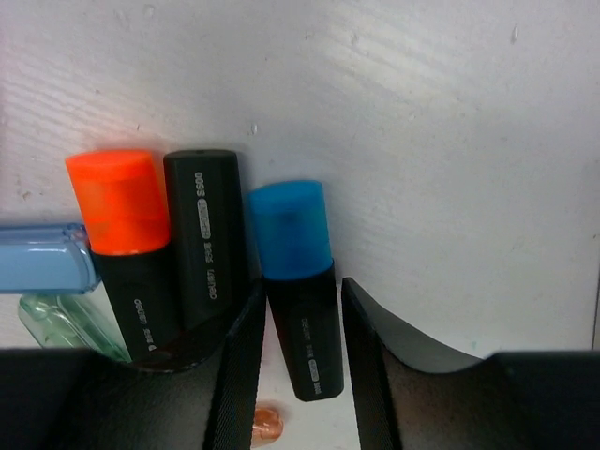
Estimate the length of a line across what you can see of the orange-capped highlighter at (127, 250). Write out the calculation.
Real span: about 2.6 cm
Edges: (95, 260), (169, 239)
Span in the image = sqrt((169 - 95)^2 + (260 - 239)^2) = 77 px
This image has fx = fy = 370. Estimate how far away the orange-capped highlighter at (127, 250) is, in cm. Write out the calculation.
Distance = focal length * real span / span in the image = 370 * 2.6 / 77 = 12.5 cm
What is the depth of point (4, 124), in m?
0.119
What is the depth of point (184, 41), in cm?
11.1
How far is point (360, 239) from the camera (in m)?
0.147
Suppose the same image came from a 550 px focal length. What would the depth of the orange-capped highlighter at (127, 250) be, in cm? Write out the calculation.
Distance = focal length * real span / span in the image = 550 * 2.6 / 77 = 18.6 cm
